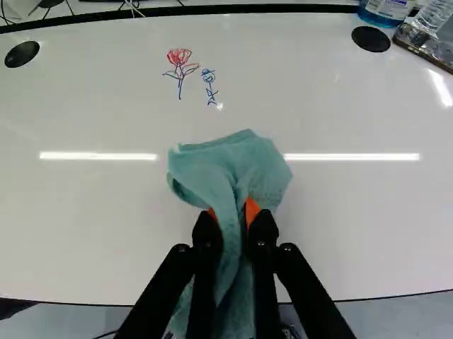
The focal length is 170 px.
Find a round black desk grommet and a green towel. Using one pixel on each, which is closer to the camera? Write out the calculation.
Round black desk grommet: at (369, 38), depth ~ 37.9 cm
Green towel: at (214, 174), depth ~ 14.8 cm
Compare the depths: 14.8 < 37.9
Closer: green towel
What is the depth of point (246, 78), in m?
0.34
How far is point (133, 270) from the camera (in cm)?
23.0
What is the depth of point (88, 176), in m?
0.28
